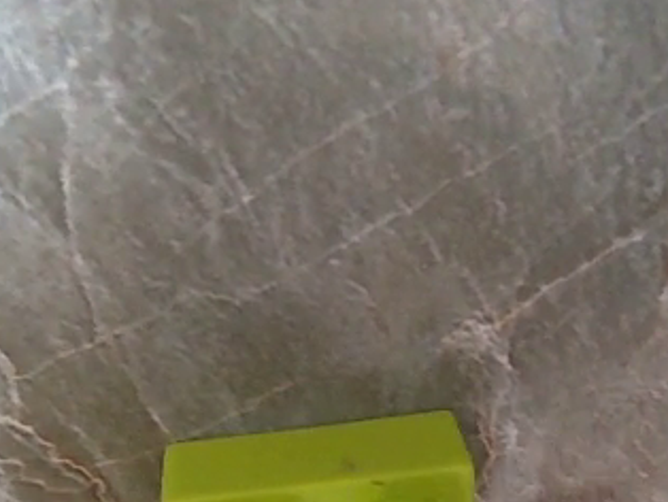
The range from the camera to the spot at [190, 149] is 74 millimetres.
The spot at [575, 286] is at a depth of 86 millimetres.
In this image, the depth of the spot at [275, 381] is roughly 86 millimetres.
The spot at [7, 126] appears at a camera distance of 71 millimetres.
The spot at [577, 266] appears at a camera distance of 85 millimetres.
The spot at [379, 243] is at a depth of 81 millimetres.
Judging by eye, the spot at [105, 332] is 81 millimetres from the camera.
